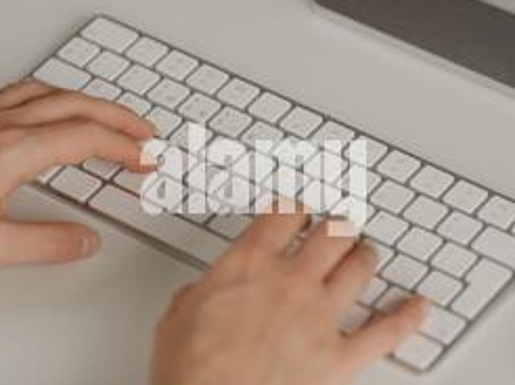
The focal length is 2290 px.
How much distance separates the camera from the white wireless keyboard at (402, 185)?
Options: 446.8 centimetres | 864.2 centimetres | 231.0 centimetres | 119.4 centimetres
119.4 centimetres
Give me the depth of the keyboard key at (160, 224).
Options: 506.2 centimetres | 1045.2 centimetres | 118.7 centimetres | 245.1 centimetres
118.7 centimetres
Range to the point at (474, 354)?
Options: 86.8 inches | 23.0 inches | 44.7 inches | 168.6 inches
44.7 inches
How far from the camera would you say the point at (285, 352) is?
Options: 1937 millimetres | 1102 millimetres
1102 millimetres
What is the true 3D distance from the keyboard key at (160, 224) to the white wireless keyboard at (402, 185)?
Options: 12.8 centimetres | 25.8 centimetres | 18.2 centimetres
12.8 centimetres
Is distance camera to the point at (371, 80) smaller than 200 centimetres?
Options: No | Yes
Yes
